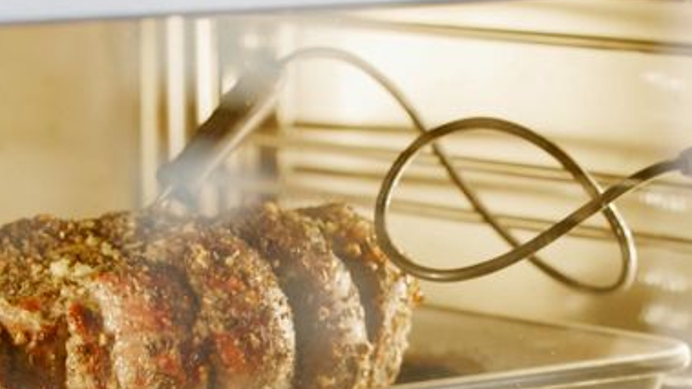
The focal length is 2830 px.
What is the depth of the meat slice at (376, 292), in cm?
142.0
